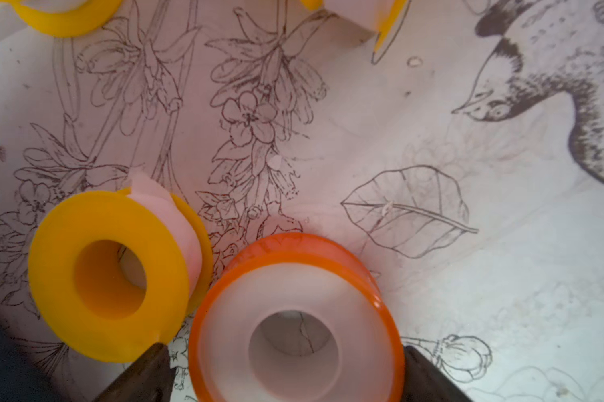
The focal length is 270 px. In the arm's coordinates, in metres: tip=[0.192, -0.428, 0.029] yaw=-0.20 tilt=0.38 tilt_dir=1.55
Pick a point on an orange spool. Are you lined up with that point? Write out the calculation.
Orange spool: at (293, 347)
Where the gripper would land: (287, 333)
Offset right in the image ~ 0.003 m
Offset up in the image ~ -0.005 m
Image right, in the arm's axes = (cos(yaw), sin(yaw)) = (cos(-0.20), sin(-0.20)) = (0.980, -0.199)
Image up, in the arm's axes = (-sin(yaw), cos(yaw)) = (0.199, 0.980)
Move = offset right * image right + offset up * image up = 0.003 * (0.980, -0.199) + (-0.005) * (0.199, 0.980) = (0.002, -0.005) m
Goal = tip + move = (0.192, -0.428) + (0.002, -0.005) = (0.194, -0.433) m
Distance to move = sqrt(0.002**2 + (-0.005)**2) = 0.005 m
Lined up (within 0.02 m)? 0.005 < 0.02, so yes
